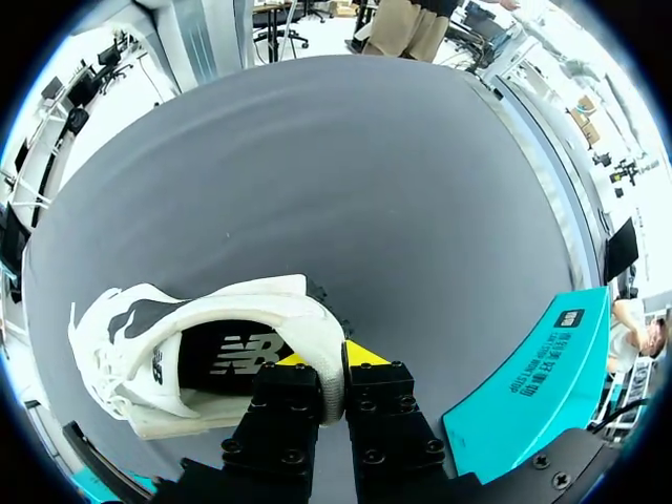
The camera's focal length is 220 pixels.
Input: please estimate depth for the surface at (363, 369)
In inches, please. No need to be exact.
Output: ~3 in.
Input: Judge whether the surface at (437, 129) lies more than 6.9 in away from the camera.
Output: Yes.
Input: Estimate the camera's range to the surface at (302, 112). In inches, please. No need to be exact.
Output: ~11 in.
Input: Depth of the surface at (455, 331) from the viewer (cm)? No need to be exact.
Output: ~24 cm.
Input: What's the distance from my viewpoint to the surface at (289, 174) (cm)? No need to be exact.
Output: ~25 cm.
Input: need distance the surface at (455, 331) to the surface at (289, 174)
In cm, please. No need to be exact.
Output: ~28 cm.
